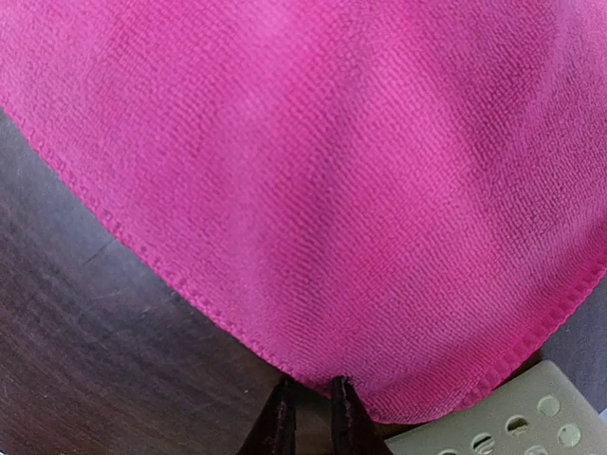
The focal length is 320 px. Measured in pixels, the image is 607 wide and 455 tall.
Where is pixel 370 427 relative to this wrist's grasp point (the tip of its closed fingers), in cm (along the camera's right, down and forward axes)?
(1.3, -0.6, -2.6)

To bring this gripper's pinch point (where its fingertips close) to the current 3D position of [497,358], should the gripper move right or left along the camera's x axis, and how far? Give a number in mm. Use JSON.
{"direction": "right", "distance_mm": 63}

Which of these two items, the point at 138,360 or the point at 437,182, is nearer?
the point at 437,182

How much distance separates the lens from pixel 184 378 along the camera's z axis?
8.7cm

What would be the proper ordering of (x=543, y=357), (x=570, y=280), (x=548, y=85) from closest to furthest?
1. (x=548, y=85)
2. (x=570, y=280)
3. (x=543, y=357)

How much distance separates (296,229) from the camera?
6.4 cm

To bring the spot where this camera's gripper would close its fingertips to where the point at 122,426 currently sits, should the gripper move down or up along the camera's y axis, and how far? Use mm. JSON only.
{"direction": "down", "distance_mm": 29}

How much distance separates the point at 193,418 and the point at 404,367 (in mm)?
76

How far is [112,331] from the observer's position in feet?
0.253

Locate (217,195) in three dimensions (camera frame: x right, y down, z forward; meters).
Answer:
(-0.018, -0.006, 0.061)

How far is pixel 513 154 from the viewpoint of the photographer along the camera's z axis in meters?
0.062

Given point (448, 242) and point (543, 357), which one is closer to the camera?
point (448, 242)

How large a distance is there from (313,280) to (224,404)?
0.200ft

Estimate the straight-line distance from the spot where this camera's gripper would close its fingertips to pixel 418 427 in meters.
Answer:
0.056

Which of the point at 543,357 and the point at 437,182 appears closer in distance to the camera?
the point at 437,182

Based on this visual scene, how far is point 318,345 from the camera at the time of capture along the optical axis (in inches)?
3.11

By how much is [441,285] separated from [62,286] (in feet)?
0.332

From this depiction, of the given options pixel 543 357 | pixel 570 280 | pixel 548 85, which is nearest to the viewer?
pixel 548 85

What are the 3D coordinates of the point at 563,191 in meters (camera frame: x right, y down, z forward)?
(0.067, -0.009, 0.065)

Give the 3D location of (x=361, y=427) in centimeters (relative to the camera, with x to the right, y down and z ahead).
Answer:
(1.3, 4.8, 6.5)

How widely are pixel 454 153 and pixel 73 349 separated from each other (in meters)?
0.122

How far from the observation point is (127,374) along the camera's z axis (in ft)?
0.281

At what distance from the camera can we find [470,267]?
73mm

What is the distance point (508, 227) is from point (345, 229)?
4.2 centimetres

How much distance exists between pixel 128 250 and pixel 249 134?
0.131 ft

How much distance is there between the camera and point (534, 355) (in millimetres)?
103

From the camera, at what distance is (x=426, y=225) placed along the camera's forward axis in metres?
0.067
